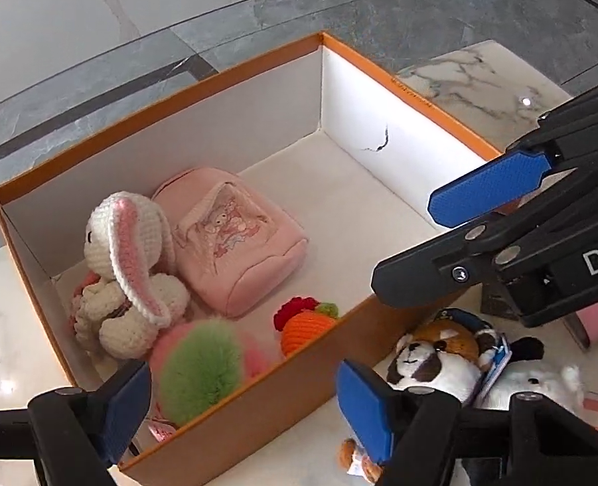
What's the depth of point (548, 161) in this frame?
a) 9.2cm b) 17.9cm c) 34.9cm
b
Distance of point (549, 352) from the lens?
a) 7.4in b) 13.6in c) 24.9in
b
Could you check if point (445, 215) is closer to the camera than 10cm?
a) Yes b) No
b
